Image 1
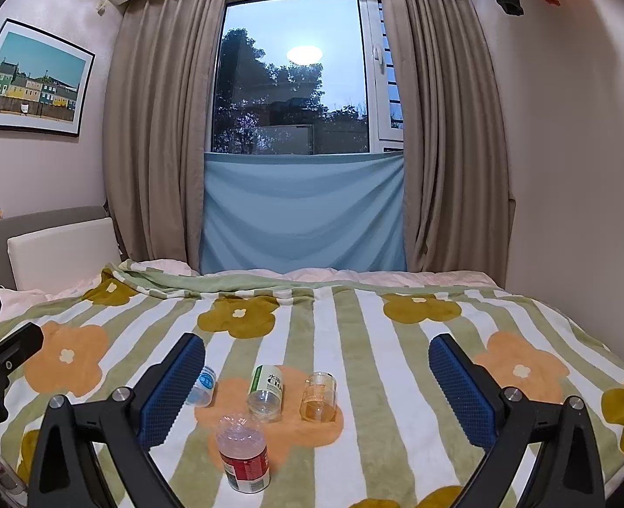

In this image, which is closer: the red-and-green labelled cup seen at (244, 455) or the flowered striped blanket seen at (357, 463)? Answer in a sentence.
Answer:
Looking at the red-and-green labelled cup seen at (244, 455) and the flowered striped blanket seen at (357, 463), what sits nearer the lens is the red-and-green labelled cup.
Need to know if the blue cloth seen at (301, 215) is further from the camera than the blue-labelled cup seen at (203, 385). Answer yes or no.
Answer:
Yes.
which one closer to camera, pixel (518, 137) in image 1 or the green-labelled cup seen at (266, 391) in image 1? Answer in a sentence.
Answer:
Checking pixel (518, 137) in image 1 against the green-labelled cup seen at (266, 391) in image 1, the one with less depth is the green-labelled cup seen at (266, 391) in image 1.
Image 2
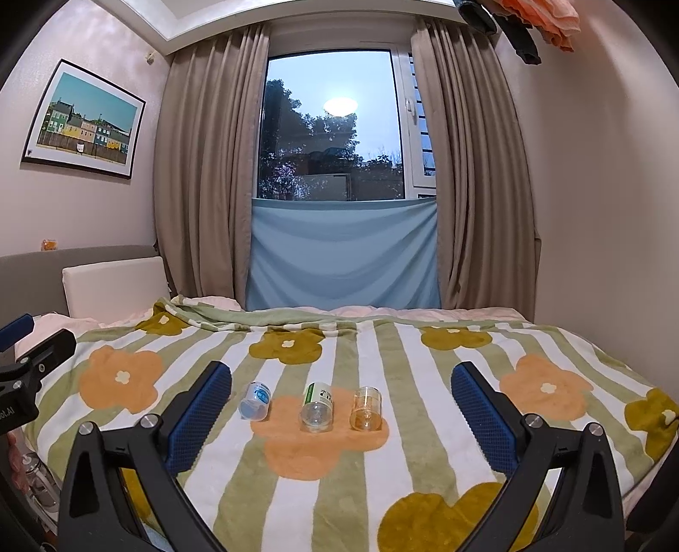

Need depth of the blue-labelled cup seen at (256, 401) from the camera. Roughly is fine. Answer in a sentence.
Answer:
The distance between the lens and the blue-labelled cup seen at (256, 401) is 18 inches.
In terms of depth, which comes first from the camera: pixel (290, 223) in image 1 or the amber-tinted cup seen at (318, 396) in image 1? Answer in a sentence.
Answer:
Between pixel (290, 223) in image 1 and the amber-tinted cup seen at (318, 396) in image 1, the one closer to the camera is the amber-tinted cup seen at (318, 396) in image 1.
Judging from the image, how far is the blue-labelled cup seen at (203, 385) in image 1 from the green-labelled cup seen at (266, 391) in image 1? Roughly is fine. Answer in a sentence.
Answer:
The blue-labelled cup seen at (203, 385) in image 1 and the green-labelled cup seen at (266, 391) in image 1 are 5 inches apart.
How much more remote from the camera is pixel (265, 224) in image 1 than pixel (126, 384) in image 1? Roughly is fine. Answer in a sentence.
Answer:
From the viewpoint, pixel (265, 224) in image 1 is farther than pixel (126, 384) in image 1 by approximately 36 inches.
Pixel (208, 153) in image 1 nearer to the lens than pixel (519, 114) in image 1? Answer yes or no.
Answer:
No.
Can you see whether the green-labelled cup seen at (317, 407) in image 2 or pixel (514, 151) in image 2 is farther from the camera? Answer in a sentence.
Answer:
Looking at the green-labelled cup seen at (317, 407) in image 2 and pixel (514, 151) in image 2, the one further back is pixel (514, 151) in image 2.
